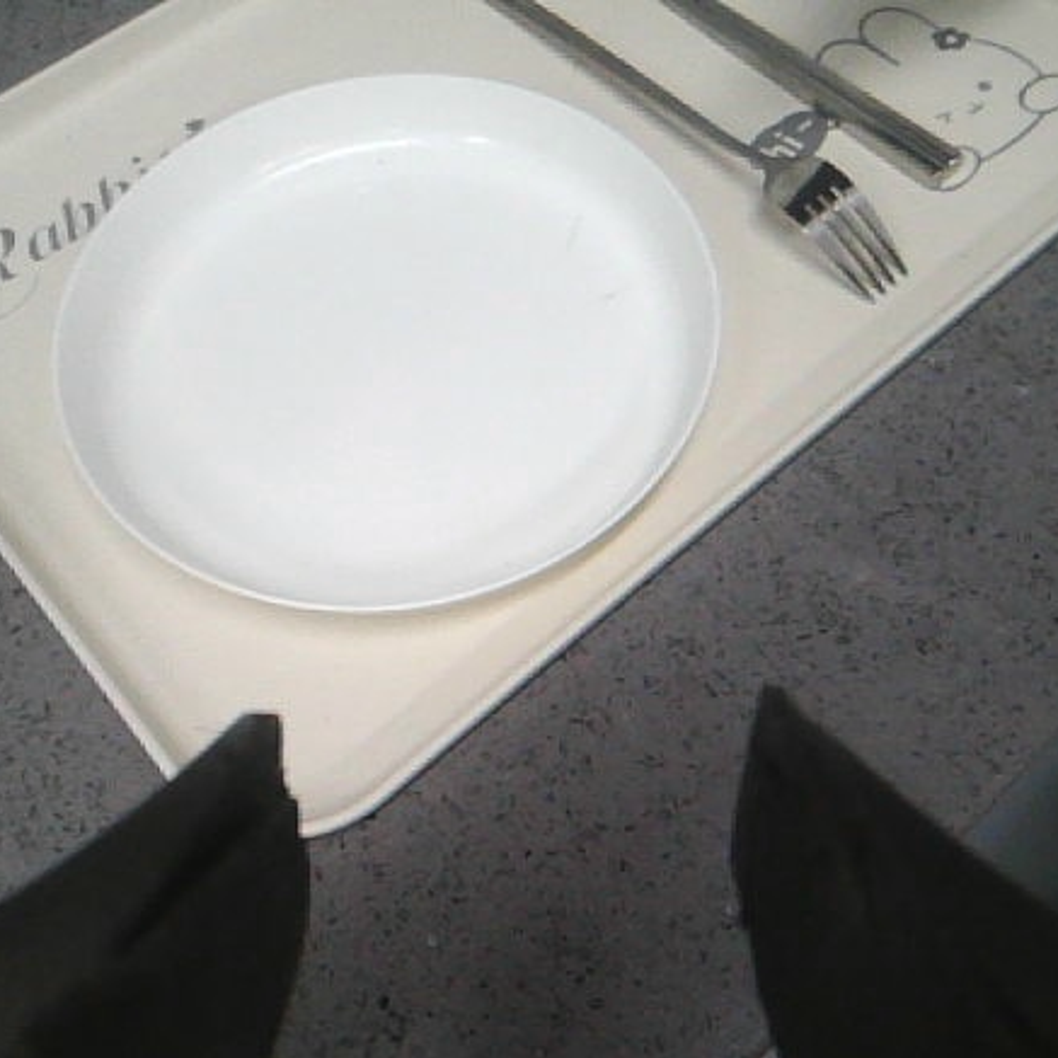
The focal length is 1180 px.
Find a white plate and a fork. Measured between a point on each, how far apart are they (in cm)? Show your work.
White plate: pixel (386, 345), depth ≈ 34.6 cm
Fork: pixel (809, 192), depth ≈ 34.7 cm
Difference in the image plane ≈ 13.1 cm
Depth difference = 34.7 - 34.6 = 0.1 cm
Distance = √(difference in the image plane² + depth difference²) = √(13.1² + 0.1²) = 13.1 cm
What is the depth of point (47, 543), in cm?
32.1
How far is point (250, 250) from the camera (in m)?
0.365
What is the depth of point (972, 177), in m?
0.368
